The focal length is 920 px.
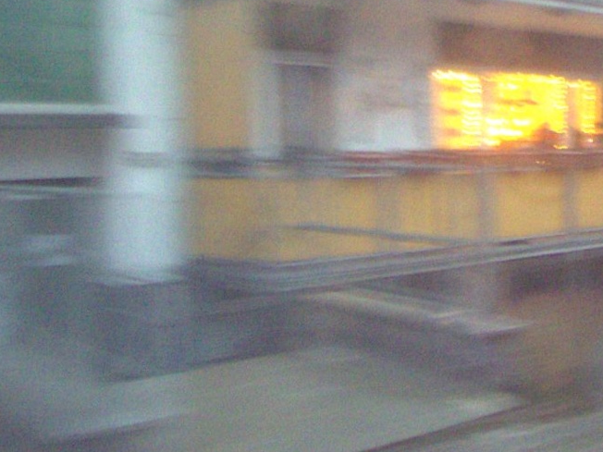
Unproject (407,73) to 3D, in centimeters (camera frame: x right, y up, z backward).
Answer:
(132, 181, -1122)

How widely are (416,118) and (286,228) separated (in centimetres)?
497

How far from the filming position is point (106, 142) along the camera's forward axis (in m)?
9.32

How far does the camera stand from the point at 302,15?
1025 cm

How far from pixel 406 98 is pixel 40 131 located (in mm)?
4412

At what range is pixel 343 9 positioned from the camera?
1051 centimetres

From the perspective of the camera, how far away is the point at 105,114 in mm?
8590

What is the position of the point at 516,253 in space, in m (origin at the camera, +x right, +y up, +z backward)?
(2.49, -0.30, -10.42)

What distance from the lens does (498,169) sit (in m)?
10.1

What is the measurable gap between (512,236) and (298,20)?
334 centimetres

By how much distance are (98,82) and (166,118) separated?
0.74m

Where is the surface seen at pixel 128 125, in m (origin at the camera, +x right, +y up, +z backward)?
(-1.67, 0.95, -9.09)

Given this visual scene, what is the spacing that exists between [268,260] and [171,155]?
1786 millimetres

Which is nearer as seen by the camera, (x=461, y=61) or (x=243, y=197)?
(x=243, y=197)

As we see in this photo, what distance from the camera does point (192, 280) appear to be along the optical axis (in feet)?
31.1

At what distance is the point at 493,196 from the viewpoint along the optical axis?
10.0 metres

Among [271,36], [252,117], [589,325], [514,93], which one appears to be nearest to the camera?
[589,325]

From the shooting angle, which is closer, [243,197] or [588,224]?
[243,197]

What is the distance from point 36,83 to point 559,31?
764cm

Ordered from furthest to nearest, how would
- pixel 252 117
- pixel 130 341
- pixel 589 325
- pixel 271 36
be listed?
pixel 271 36 → pixel 130 341 → pixel 252 117 → pixel 589 325

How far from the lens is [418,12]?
11259mm

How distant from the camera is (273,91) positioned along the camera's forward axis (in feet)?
34.4

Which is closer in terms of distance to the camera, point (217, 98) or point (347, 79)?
point (217, 98)
